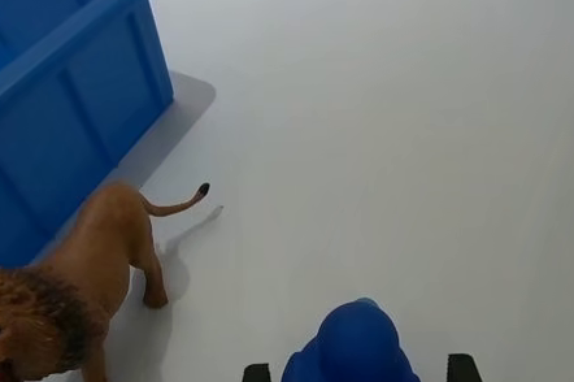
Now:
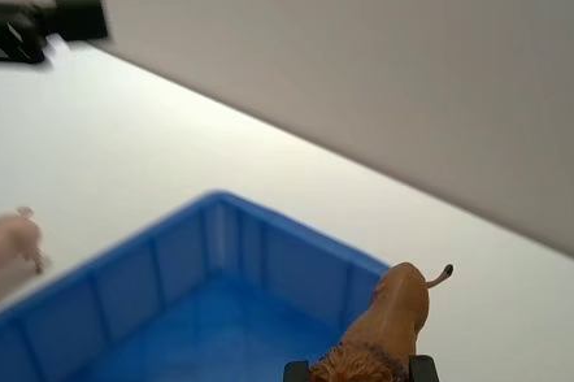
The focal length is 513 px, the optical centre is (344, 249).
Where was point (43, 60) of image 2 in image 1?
out of view
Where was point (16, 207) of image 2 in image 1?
out of view
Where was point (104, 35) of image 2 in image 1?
out of view
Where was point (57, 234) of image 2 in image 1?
out of view
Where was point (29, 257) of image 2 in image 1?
out of view
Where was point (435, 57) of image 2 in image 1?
out of view
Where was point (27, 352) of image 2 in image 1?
out of view
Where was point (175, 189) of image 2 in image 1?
out of view
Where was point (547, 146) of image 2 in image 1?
out of view
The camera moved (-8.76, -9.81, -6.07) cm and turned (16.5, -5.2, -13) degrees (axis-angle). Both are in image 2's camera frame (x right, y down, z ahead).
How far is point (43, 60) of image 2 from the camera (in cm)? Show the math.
Match in image 1: out of view, so can't triangulate
Depth by eye ≈ 19.4 cm
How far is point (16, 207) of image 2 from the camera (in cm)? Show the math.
Match in image 1: out of view, so can't triangulate
Depth by eye ≈ 47.1 cm
